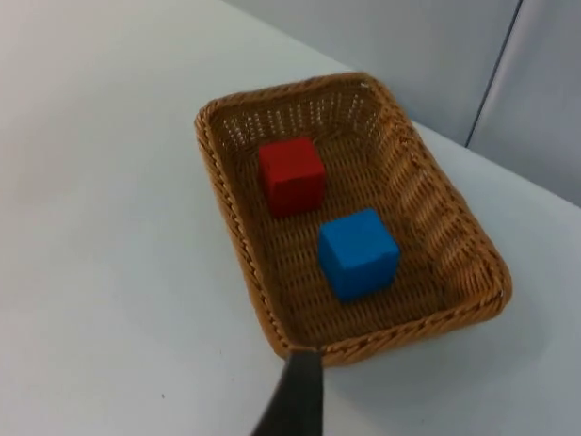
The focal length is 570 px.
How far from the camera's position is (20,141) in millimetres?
612

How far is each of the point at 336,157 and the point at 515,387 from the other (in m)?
0.27

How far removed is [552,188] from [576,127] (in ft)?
0.27

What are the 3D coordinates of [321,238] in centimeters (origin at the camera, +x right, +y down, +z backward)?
(2.6, 1.7, -47.6)

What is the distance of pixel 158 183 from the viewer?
0.58 metres

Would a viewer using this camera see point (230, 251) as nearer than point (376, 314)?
No

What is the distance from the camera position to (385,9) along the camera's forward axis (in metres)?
0.62

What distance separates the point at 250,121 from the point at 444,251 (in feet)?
0.75

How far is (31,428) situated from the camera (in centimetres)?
42.9

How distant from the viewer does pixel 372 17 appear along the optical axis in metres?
0.63

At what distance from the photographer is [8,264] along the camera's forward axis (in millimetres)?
518

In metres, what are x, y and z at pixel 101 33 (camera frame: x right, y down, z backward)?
(-0.237, -0.231, -0.731)

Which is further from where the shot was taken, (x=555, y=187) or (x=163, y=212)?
(x=555, y=187)

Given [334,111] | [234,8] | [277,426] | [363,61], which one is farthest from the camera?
[234,8]

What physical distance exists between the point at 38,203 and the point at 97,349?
0.18m

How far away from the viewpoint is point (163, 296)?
1.643ft

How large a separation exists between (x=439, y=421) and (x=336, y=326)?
106 mm

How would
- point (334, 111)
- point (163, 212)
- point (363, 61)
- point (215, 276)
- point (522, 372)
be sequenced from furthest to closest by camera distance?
point (363, 61), point (334, 111), point (163, 212), point (215, 276), point (522, 372)

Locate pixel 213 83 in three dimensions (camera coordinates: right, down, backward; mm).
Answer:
(-90, -157, -677)

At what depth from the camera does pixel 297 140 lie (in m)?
0.53

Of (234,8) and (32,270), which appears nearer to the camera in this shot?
(32,270)

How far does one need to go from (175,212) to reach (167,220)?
0.01 meters

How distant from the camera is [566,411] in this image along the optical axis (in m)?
0.45
